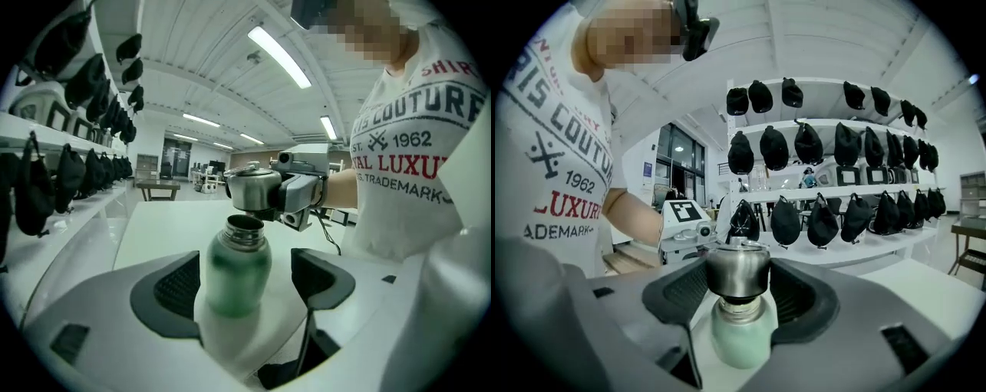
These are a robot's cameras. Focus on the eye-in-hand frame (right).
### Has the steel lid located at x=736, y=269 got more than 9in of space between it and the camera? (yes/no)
no

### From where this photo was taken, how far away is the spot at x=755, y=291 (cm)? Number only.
9.0

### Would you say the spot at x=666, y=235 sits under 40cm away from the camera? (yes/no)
yes

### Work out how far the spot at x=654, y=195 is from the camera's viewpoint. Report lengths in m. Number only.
3.124

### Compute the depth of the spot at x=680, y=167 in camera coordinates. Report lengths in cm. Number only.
447.5

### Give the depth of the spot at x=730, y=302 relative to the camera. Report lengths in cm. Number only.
9.1

